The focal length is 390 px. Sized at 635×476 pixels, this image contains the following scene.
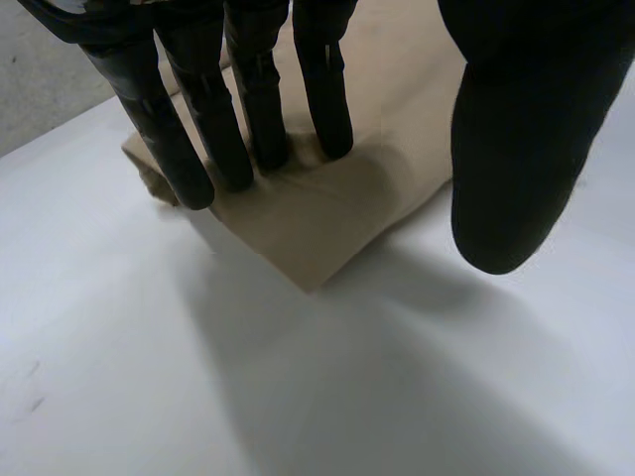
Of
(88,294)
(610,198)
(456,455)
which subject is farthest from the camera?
(88,294)

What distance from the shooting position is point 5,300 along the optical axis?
22.8 centimetres

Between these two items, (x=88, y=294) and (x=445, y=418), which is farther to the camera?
(x=88, y=294)

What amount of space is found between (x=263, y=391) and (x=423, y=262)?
0.240 ft

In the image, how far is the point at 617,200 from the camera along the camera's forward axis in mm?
148

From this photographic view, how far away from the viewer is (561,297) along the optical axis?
0.13 meters

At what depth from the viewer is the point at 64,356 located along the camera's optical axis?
0.565ft

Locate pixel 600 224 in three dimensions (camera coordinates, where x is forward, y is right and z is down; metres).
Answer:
(0.142, 0.104, -0.006)

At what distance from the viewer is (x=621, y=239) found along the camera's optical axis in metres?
0.14

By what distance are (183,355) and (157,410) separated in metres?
0.02

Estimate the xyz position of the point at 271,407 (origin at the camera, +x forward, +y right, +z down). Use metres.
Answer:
(0.124, -0.015, 0.053)

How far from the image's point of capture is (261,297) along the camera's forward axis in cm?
15.9

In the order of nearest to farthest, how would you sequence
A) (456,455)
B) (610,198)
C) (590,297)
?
1. (456,455)
2. (590,297)
3. (610,198)

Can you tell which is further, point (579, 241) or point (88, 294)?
point (88, 294)

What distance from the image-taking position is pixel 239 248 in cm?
18.7

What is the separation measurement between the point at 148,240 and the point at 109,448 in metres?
0.12

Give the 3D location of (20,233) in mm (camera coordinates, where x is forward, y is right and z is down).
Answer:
(300, -232, -6)

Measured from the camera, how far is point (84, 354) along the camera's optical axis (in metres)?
0.17

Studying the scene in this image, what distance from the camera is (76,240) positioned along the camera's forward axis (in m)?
0.26

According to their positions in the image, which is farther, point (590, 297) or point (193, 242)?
point (193, 242)

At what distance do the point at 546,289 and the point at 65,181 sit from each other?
0.39 metres

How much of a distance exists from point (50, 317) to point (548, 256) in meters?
0.23

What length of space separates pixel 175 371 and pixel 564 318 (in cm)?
13.6
